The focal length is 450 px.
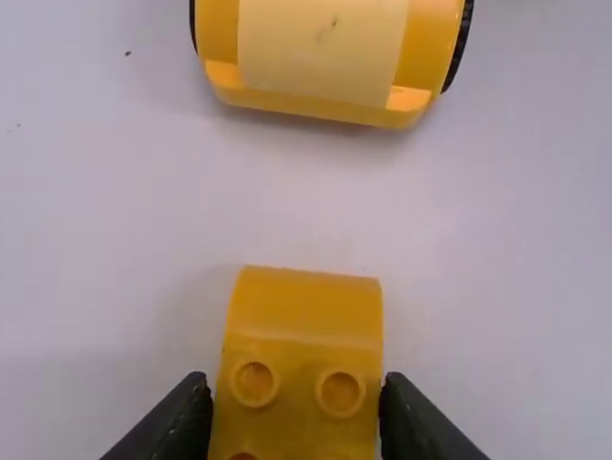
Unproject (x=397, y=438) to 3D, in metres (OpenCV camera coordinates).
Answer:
(0.016, 0.037, 0.079)

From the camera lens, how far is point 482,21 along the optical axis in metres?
0.124

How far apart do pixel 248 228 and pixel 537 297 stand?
72mm

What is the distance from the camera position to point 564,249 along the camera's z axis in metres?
0.112

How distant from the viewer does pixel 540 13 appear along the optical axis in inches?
4.88

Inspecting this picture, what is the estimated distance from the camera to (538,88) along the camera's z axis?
0.393 feet

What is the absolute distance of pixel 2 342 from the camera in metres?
0.108

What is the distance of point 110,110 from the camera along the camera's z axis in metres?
0.119

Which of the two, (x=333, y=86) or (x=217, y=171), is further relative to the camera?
(x=217, y=171)

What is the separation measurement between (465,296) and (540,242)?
23 mm

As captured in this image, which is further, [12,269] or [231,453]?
[12,269]

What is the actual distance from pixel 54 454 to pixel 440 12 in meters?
0.130

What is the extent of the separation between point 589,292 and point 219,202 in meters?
0.093

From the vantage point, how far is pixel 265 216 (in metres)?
0.114

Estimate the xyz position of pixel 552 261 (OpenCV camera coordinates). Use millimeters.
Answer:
(60, 8, 111)

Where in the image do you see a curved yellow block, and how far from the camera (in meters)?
[299,386], 0.086 meters

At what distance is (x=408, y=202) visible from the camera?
0.114m
